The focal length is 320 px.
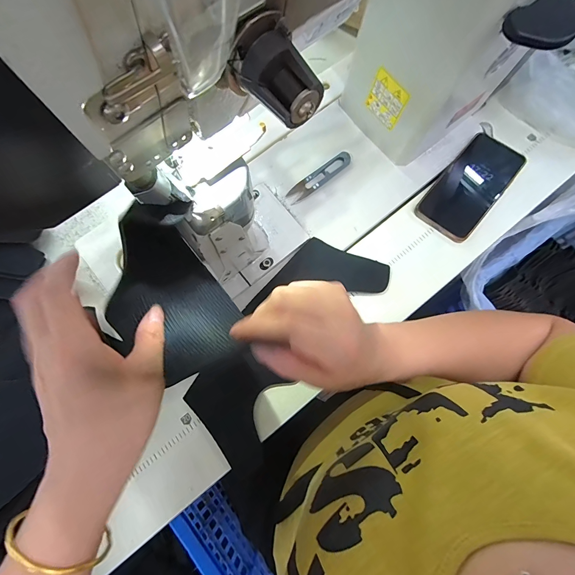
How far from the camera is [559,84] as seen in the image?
1.329 ft

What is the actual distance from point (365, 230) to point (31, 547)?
0.414 m

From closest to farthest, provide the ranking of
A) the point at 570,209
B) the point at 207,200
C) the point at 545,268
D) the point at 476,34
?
the point at 207,200 → the point at 476,34 → the point at 570,209 → the point at 545,268

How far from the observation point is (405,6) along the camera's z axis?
0.977 feet

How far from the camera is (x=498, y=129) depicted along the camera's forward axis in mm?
458

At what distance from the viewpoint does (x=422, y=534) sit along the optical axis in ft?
0.611

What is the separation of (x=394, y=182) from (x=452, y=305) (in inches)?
12.93

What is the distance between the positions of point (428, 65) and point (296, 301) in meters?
0.285

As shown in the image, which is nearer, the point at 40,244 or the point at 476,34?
the point at 476,34

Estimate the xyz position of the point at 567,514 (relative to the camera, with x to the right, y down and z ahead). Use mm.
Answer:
(142, 115, 163)

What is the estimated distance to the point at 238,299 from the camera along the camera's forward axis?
397 millimetres

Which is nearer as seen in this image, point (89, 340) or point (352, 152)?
point (89, 340)

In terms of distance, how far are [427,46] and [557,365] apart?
0.311 meters

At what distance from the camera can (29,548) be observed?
17.3 centimetres

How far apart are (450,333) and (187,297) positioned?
255 mm

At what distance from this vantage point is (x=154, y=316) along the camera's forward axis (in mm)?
248

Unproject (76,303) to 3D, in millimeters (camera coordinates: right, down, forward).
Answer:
(-135, 10, 206)

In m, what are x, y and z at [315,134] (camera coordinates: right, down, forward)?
(0.039, -0.213, 0.448)

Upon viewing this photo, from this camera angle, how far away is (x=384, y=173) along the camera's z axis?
0.440m

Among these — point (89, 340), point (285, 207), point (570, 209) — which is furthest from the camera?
point (570, 209)

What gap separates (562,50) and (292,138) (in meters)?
0.418

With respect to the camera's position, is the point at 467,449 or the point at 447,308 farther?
the point at 447,308

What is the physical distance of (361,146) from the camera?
44.6 cm
